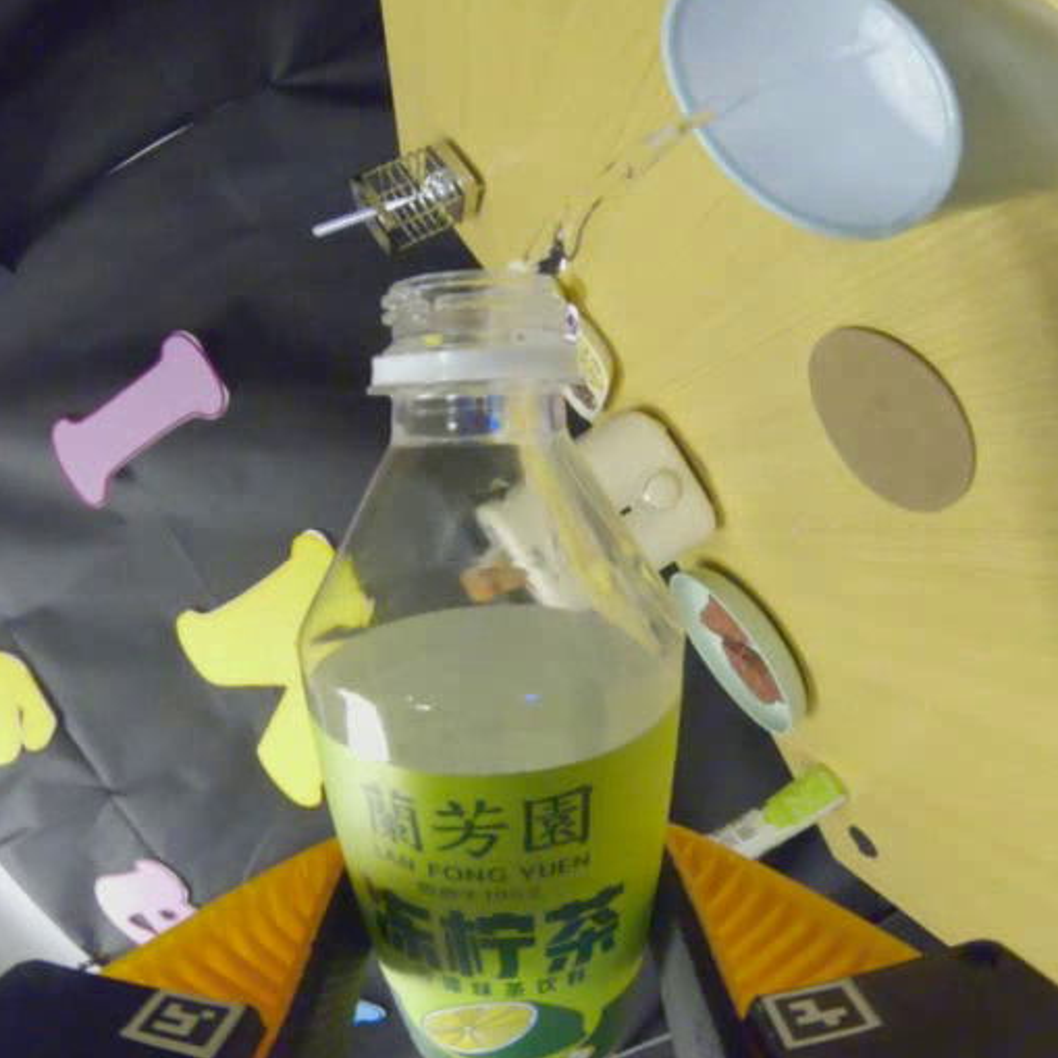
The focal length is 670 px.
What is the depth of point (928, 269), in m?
0.193
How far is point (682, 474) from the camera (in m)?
0.575
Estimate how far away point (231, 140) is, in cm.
75.4
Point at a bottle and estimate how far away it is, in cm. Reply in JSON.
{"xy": [487, 635], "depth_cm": 8.5}
